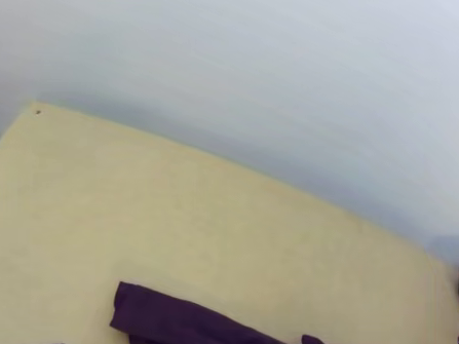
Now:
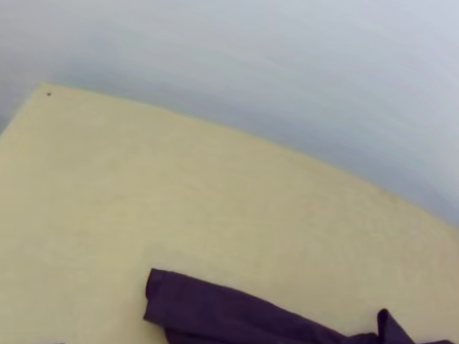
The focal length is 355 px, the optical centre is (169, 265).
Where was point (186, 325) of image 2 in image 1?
[148, 333]
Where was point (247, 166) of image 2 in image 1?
[217, 189]
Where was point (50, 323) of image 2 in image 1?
[28, 327]
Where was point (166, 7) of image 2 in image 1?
[151, 35]
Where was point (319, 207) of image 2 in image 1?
[283, 229]
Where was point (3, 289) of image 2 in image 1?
out of view
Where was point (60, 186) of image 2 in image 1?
[43, 202]
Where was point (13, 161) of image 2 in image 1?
[2, 176]
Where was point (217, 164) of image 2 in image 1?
[188, 187]
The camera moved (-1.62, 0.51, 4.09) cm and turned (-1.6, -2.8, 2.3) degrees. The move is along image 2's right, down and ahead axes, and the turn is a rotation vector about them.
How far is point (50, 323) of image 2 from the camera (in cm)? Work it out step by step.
Match in image 1: (28, 327)
Lens distortion: too large to triangulate
Depth ≈ 30.7 cm
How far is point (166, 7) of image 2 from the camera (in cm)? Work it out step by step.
Match in image 1: (151, 35)
Lens distortion: too large to triangulate
Depth ≈ 39.9 cm
